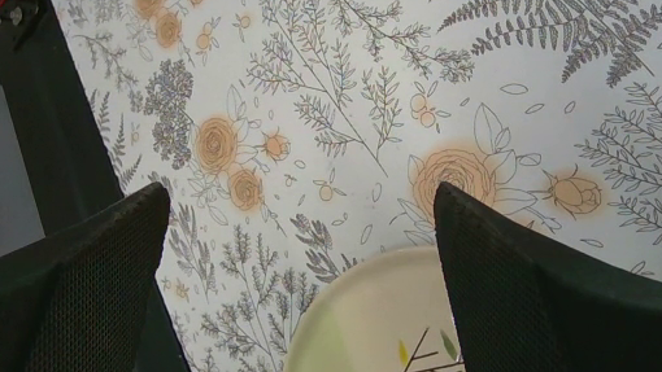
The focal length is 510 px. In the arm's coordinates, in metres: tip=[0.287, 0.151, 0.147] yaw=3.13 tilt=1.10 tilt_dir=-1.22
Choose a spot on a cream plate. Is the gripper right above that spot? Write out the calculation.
Cream plate: at (374, 362)
Going straight down, the gripper lands at: (454, 190)
Offset right in the picture ≈ -0.044 m
Offset up in the picture ≈ -0.092 m
Picture right, in the arm's axes = (cos(yaw), sin(yaw)) = (cos(3.13), sin(3.13)) = (-1.000, 0.012)
Picture up, in the arm's axes = (-sin(yaw), cos(yaw)) = (-0.012, -1.000)
Move = offset right · picture right + offset up · picture up = -0.044 · (-1.000, 0.012) + (-0.092) · (-0.012, -1.000) = (0.045, 0.091) m
New position = tip + move = (0.287, 0.151) + (0.045, 0.091) = (0.332, 0.242) m
Distance to move = √(0.045² + 0.091²) = 0.102 m
Lined up (within 0.02 m)? 0.102 ≥ 0.02, so no
